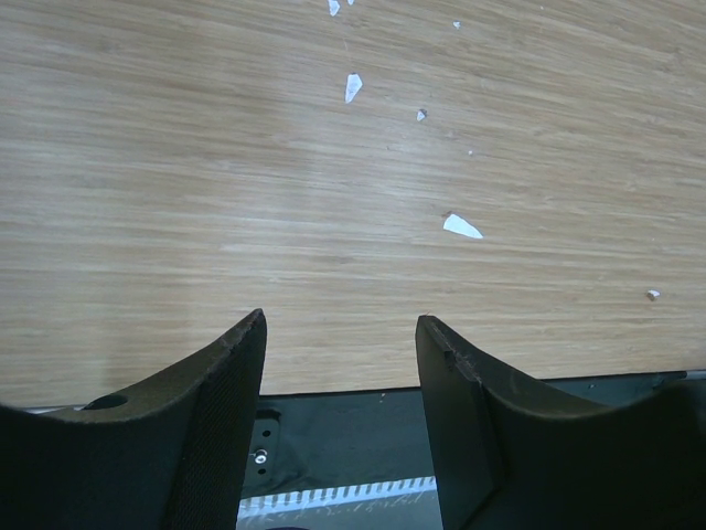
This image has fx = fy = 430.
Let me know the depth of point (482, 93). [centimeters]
Relative to the camera, point (482, 93) sits at a depth of 27.2 centimeters.
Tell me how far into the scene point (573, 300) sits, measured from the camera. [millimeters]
Seen from the camera, point (573, 300) lies at a depth of 376 millimeters.
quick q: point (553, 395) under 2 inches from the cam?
nope
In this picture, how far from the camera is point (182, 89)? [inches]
From the viewpoint of this photo, point (182, 89) is 8.9 inches away.
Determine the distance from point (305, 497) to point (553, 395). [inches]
The Euclidean distance from point (305, 497) to point (553, 395) measures 14.2 inches.
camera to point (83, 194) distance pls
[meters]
Seen from the camera, point (83, 194) lies at a depth of 0.233 meters.
